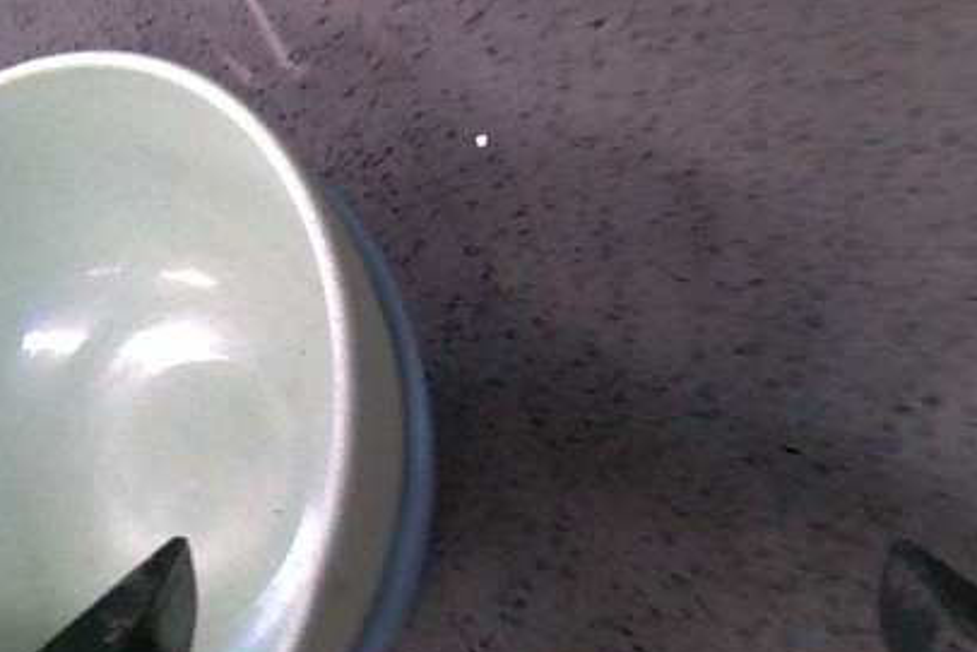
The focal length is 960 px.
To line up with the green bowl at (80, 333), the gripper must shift left.
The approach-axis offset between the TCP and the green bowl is 113mm.
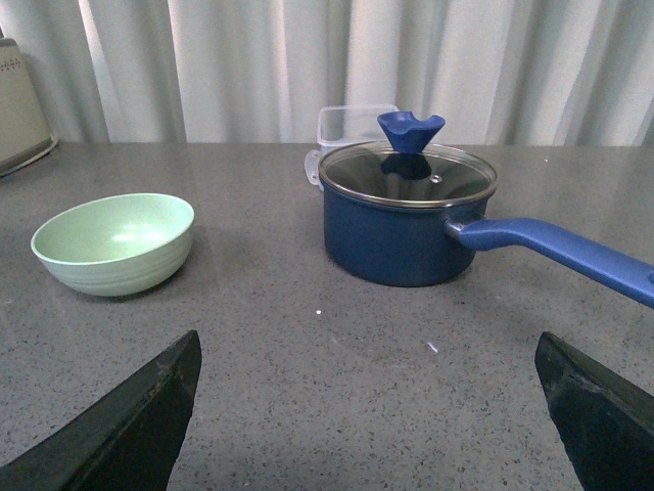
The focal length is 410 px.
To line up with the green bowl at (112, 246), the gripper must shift left.
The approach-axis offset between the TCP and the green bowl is 285mm.
